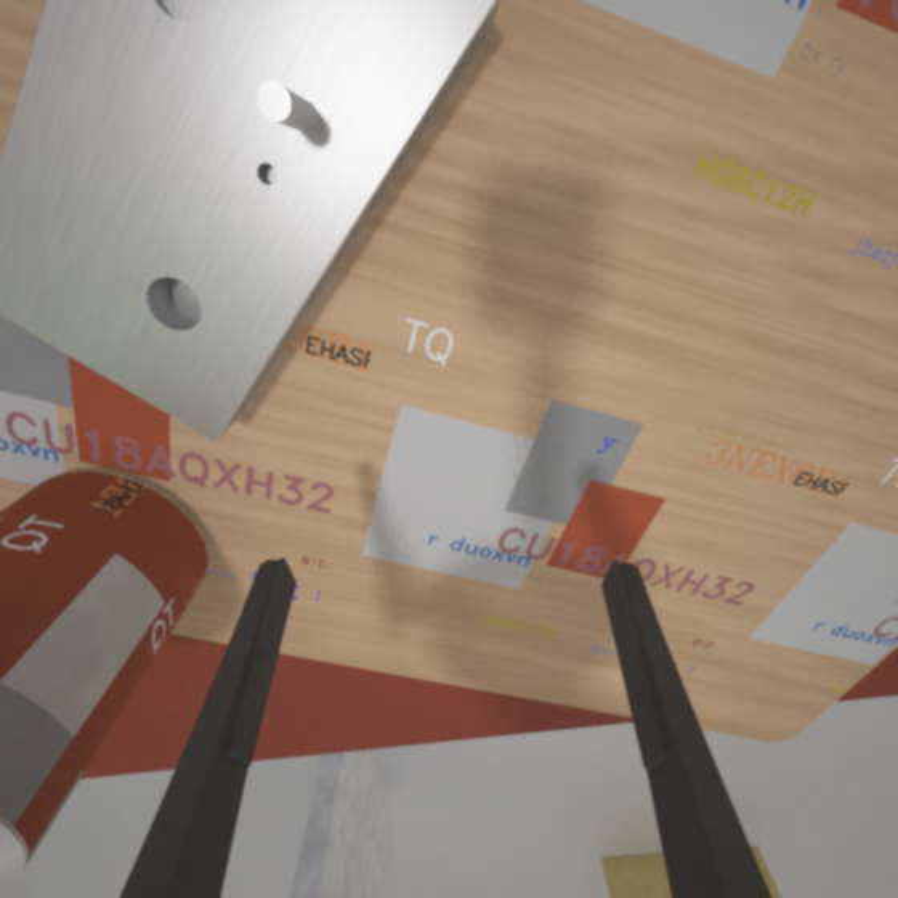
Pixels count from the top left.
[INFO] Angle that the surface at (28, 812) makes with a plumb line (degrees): 0
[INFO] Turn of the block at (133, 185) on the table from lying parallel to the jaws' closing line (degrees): 52
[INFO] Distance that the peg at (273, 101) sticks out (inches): 0.9
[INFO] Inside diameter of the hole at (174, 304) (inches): 0.6
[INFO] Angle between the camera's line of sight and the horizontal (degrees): 61
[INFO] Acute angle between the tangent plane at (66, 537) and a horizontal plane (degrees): 90
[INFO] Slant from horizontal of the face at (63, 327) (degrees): 0
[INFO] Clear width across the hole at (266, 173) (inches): 0.2
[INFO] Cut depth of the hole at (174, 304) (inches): 0.5
